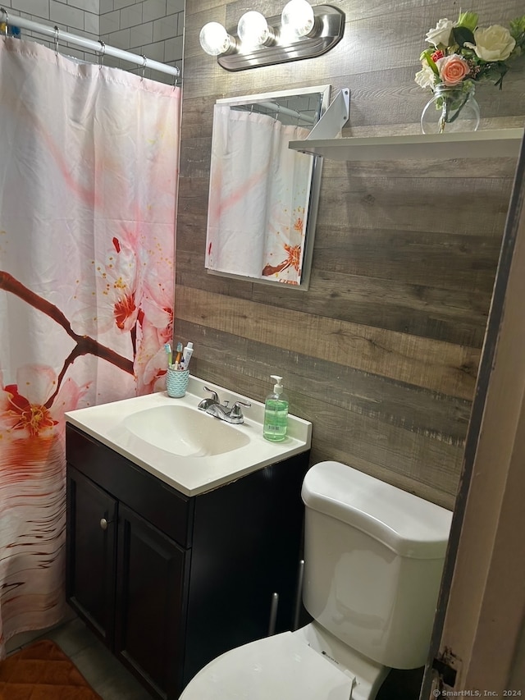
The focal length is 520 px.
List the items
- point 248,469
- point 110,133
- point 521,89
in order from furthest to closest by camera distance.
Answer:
point 110,133
point 248,469
point 521,89

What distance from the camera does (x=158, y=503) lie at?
4.73ft

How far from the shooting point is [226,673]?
1.27m

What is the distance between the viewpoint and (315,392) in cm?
163

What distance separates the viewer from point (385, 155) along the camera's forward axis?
129 cm

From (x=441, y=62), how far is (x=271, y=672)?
58.2 inches

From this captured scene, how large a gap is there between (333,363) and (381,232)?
0.41 m

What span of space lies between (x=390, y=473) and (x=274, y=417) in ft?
1.28

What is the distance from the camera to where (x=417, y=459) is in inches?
55.6

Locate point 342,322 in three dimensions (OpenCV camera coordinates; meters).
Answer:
(0.24, -0.08, 1.53)

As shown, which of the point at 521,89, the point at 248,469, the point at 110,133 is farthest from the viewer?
the point at 110,133

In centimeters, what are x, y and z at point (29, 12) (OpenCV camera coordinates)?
(-94, -136, 210)

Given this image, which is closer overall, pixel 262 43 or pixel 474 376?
pixel 474 376

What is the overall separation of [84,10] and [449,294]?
2.06m

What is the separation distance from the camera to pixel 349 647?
1.38 metres

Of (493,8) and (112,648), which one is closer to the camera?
(493,8)

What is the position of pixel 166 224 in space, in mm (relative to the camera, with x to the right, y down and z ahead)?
(-367, -482, 1994)

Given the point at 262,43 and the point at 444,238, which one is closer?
the point at 444,238

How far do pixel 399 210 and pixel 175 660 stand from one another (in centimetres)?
139

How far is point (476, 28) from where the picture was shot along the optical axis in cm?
115

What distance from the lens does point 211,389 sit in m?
1.92

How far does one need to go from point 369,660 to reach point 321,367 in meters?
0.80

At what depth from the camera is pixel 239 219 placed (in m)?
1.77
